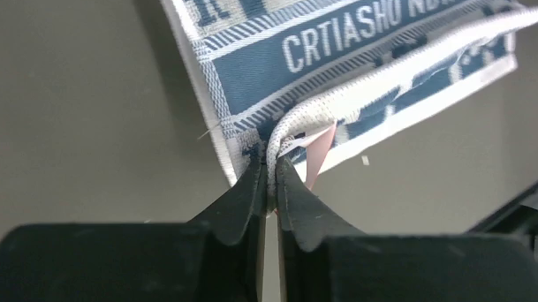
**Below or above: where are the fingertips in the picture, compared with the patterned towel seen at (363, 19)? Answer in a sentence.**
The fingertips appear below the patterned towel seen at (363, 19) in the picture.

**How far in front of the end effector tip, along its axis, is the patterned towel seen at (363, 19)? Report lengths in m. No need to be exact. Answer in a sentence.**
Only counting the approach direction, the patterned towel seen at (363, 19) is forward of the fingertip plane by 0.09 m.

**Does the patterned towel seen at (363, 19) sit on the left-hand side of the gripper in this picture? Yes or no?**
No.

